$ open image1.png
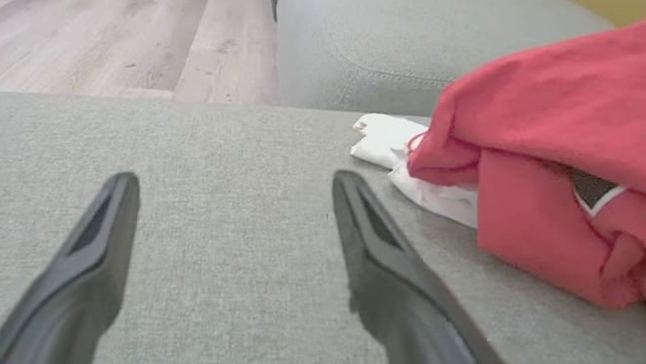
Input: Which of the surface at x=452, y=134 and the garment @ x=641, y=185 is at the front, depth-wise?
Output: That's the garment @ x=641, y=185.
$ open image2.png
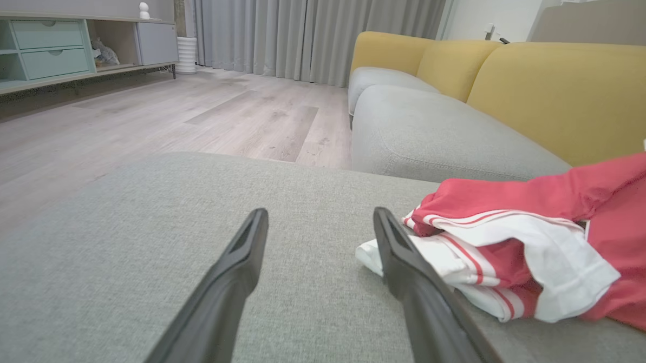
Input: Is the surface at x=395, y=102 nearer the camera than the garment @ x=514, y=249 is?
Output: no
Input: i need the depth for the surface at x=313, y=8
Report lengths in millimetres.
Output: 3141 millimeters or so.
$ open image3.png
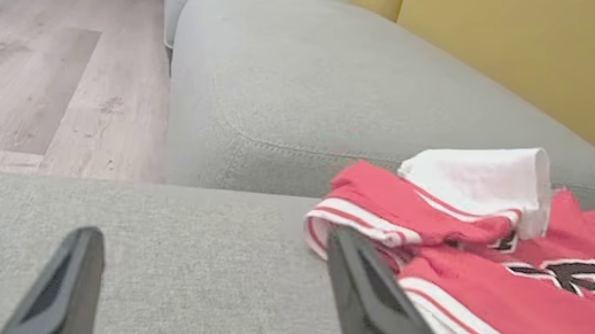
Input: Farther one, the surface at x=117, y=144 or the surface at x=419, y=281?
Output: I think the surface at x=117, y=144.
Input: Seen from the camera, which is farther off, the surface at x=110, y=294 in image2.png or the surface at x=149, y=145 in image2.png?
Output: The surface at x=149, y=145 in image2.png is more distant.
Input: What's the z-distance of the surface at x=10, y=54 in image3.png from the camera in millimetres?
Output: Estimated at 1695 millimeters.
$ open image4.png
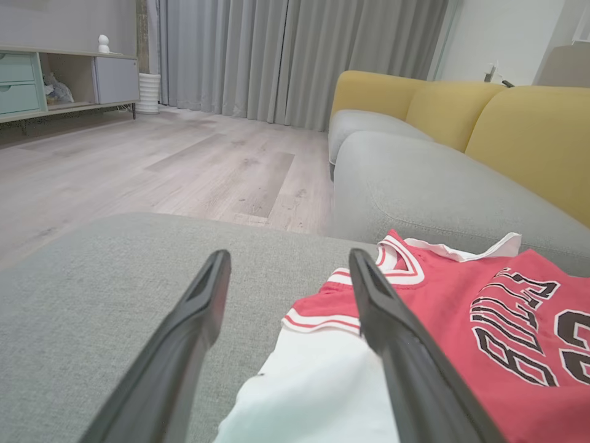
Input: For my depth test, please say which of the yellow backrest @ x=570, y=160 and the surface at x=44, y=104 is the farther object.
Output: The surface at x=44, y=104 is the more distant one.
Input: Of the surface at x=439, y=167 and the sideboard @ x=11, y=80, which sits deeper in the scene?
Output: That would be the sideboard @ x=11, y=80.
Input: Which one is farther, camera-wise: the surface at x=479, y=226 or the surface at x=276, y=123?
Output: The surface at x=276, y=123 lies farther out.
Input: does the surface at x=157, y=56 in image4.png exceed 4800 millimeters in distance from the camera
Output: no
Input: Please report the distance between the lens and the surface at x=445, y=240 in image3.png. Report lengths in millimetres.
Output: About 315 millimeters.
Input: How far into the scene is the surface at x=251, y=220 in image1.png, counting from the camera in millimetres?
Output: Maybe 257 millimeters.
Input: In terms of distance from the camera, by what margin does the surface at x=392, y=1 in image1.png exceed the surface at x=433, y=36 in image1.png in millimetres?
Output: About 112 millimeters.
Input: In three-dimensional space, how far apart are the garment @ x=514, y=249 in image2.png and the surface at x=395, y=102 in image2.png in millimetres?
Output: Somewhere around 922 millimeters.
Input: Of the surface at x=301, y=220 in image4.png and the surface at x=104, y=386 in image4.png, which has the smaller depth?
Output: The surface at x=104, y=386 in image4.png sits closer.
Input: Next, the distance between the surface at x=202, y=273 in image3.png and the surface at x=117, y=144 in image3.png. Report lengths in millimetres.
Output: I'd say 1061 millimeters.
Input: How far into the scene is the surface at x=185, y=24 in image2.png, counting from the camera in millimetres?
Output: Close to 2795 millimeters.
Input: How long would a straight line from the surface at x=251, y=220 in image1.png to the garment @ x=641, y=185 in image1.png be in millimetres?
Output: About 167 millimeters.
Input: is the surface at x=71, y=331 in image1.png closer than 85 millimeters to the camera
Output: yes
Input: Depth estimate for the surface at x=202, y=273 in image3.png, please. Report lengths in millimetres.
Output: Depth: 285 millimeters.
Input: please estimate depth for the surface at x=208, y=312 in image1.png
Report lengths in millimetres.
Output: I'd say 204 millimeters.
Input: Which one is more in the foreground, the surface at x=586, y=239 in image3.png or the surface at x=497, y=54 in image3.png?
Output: The surface at x=586, y=239 in image3.png, it seems.
